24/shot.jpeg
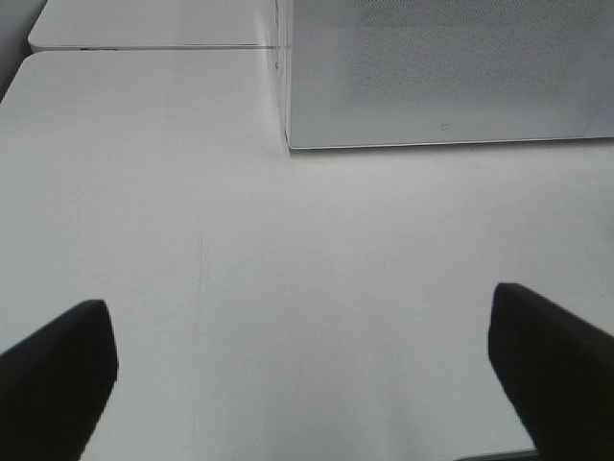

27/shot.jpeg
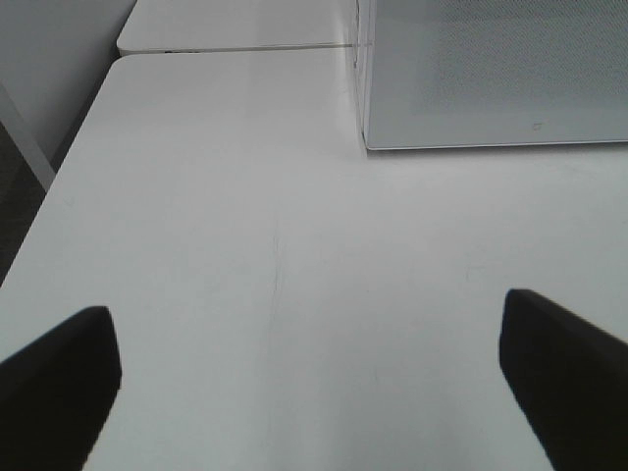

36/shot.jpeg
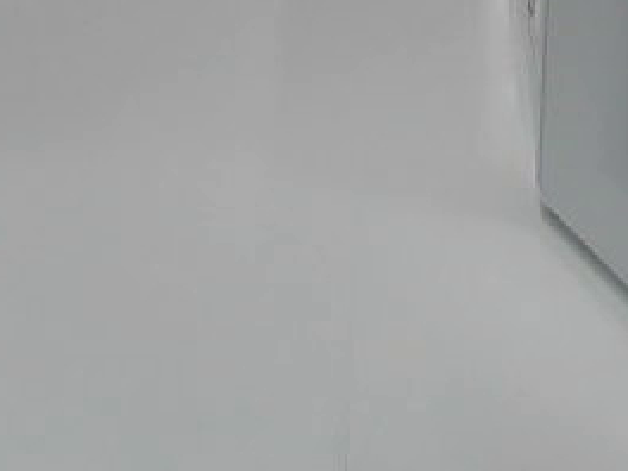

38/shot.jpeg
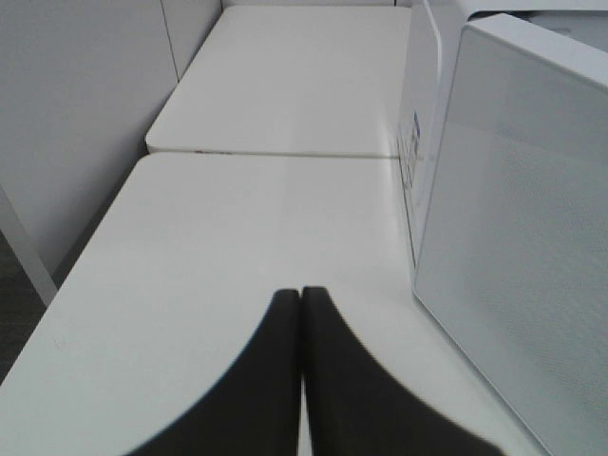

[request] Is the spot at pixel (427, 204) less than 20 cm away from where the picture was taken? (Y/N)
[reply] N
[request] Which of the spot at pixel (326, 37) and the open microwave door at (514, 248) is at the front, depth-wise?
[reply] the open microwave door at (514, 248)
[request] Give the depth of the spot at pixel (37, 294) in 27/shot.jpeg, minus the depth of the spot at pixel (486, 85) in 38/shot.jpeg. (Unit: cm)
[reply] 16.2 cm
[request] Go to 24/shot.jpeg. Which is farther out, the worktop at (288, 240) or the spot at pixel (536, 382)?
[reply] the worktop at (288, 240)
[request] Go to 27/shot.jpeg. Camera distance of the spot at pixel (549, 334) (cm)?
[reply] 10.0 cm
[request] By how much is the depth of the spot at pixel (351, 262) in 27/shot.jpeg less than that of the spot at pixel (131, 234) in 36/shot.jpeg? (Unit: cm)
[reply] 13.1 cm
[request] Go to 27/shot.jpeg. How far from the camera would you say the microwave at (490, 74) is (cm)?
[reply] 45.8 cm
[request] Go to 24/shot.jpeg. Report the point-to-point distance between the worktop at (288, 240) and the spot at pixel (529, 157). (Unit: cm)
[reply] 30.4 cm
